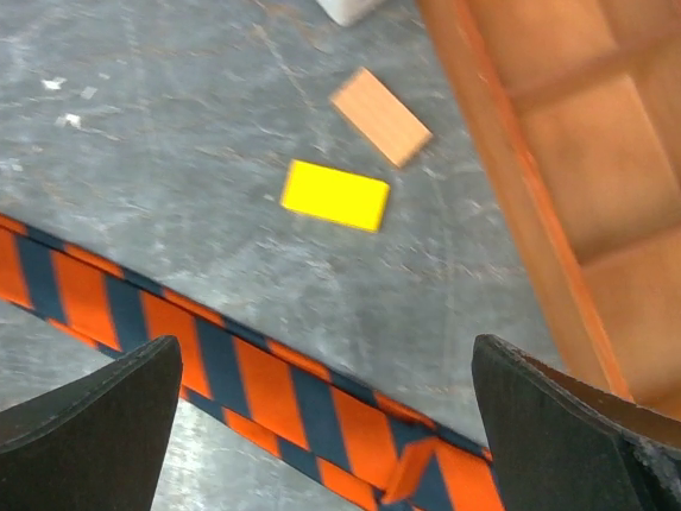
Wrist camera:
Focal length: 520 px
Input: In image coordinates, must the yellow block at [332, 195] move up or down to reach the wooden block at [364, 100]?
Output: up
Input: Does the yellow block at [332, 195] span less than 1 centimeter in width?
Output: nope
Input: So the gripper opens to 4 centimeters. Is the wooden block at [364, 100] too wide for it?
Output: nope
